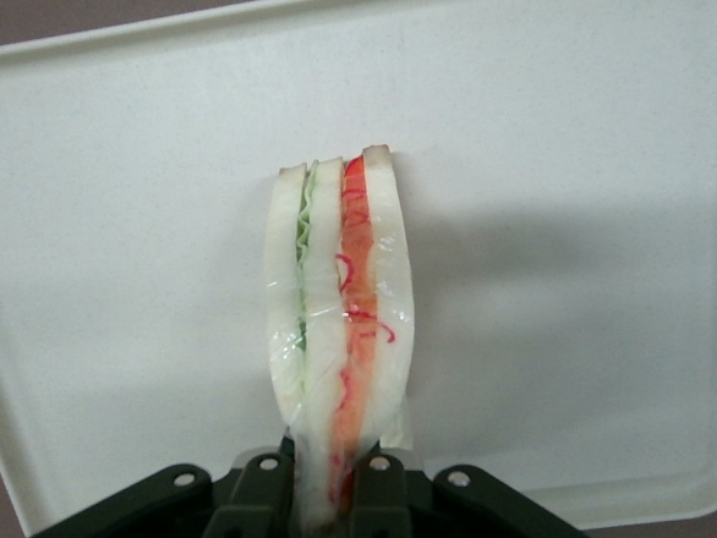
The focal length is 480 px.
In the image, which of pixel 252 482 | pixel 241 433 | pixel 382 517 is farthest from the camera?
pixel 241 433

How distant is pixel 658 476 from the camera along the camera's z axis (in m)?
0.24

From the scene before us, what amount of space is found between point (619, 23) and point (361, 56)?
10.7 cm

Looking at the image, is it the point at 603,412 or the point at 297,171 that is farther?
the point at 603,412

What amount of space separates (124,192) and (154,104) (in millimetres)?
42

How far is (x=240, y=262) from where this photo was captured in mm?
225

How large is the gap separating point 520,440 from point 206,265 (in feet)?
0.59

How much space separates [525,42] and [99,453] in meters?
0.29

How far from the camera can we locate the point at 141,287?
0.758 ft

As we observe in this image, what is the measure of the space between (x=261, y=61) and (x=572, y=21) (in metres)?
0.13

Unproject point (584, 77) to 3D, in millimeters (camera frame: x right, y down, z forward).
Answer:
(96, -81, 198)

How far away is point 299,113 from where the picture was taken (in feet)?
0.68

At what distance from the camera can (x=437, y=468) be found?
0.806 feet

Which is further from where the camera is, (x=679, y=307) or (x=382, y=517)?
(x=679, y=307)

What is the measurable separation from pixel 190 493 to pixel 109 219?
16.0 cm

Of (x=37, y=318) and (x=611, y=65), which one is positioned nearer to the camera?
(x=611, y=65)

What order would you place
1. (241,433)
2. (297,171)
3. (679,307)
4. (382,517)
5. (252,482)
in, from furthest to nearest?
(241,433) → (679,307) → (297,171) → (252,482) → (382,517)

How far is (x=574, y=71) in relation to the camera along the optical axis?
197mm

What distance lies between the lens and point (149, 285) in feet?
0.76

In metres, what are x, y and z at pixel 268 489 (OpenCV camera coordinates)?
(-0.020, 0.050, 0.107)

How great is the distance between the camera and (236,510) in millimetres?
93

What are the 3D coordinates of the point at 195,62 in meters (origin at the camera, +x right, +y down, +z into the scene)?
(-0.070, -0.088, 0.206)

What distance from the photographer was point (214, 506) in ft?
0.36
